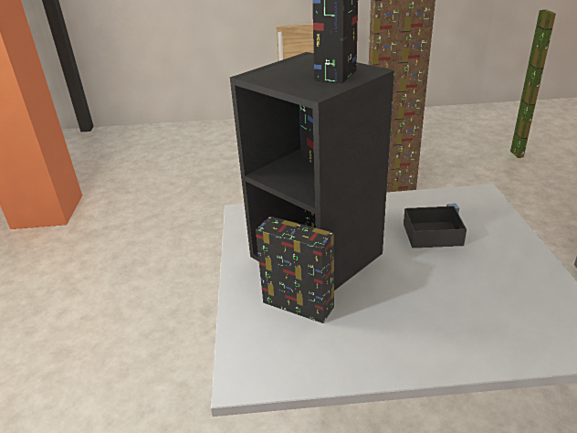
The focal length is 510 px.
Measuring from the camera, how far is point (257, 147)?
4.135ft

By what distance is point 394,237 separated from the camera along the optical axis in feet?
4.781

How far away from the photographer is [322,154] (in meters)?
1.045

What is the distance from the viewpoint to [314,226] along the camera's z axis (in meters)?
1.446

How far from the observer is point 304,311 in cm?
119.5

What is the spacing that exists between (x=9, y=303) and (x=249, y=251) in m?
1.529

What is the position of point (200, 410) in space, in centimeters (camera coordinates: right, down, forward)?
(-31.3, 69.0, 179.6)

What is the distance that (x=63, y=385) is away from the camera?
1.922 m

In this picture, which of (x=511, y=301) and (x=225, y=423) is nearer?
(x=511, y=301)

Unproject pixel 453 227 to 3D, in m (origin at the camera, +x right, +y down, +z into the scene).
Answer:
(0.484, 0.031, 1.483)

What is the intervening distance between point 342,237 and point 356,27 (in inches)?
18.62

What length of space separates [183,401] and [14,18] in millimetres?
1978

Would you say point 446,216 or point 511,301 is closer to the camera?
point 511,301

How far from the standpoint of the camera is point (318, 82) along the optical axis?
1.079 meters

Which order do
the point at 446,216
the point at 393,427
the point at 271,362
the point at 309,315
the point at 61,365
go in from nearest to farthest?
the point at 271,362
the point at 309,315
the point at 446,216
the point at 393,427
the point at 61,365

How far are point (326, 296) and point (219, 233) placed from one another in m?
1.636

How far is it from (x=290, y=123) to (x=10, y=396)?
59.18 inches

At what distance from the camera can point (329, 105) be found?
1.003 meters

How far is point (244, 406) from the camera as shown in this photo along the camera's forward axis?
3.319 ft

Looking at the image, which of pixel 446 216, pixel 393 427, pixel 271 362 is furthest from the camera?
pixel 393 427

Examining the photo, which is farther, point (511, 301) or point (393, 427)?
point (393, 427)

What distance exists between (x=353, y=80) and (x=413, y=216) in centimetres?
55.7

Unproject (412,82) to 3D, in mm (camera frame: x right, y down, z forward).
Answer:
(645, -698, 2633)
